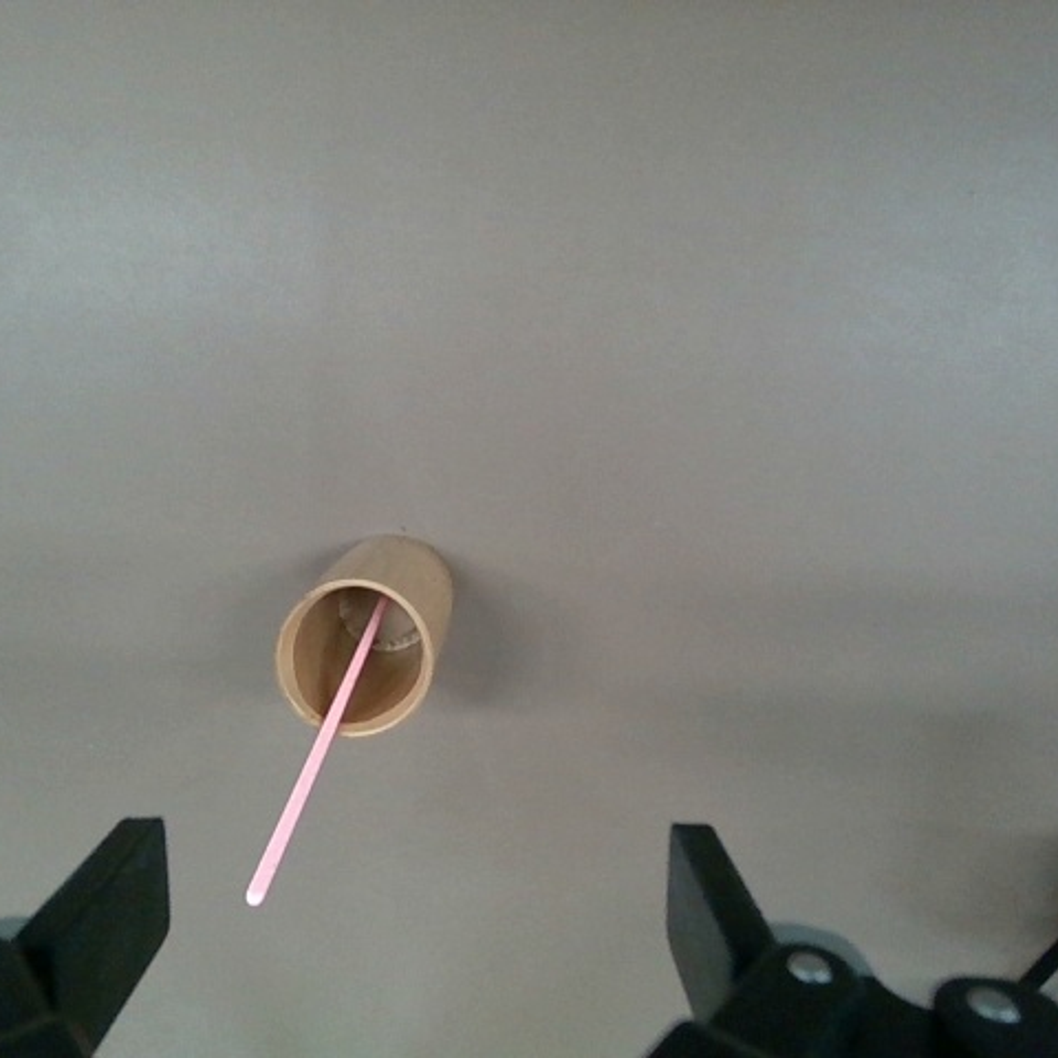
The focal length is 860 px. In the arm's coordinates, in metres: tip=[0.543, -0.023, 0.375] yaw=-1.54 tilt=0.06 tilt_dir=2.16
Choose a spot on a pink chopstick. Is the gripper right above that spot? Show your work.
Pink chopstick: at (294, 805)
Going straight down, the gripper lands at: (493, 537)
Offset right in the image ≈ -0.083 m
Offset up in the image ≈ -0.092 m
Image right, in the arm's axes = (cos(yaw), sin(yaw)) = (cos(-1.54), sin(-1.54)) = (0.031, -1.000)
Image up, in the arm's axes = (-sin(yaw), cos(yaw)) = (1.000, 0.031)
Move = offset right · image right + offset up · image up = -0.083 · (0.031, -1.000) + (-0.092) · (1.000, 0.031) = (-0.095, 0.080) m
Target = tip + move = (0.543, -0.023) + (-0.095, 0.080) = (0.448, 0.057) m
Distance to move = √((-0.095)² + 0.080²) = 0.124 m
Lined up (within 0.02 m)? 0.124 ≥ 0.02, so no
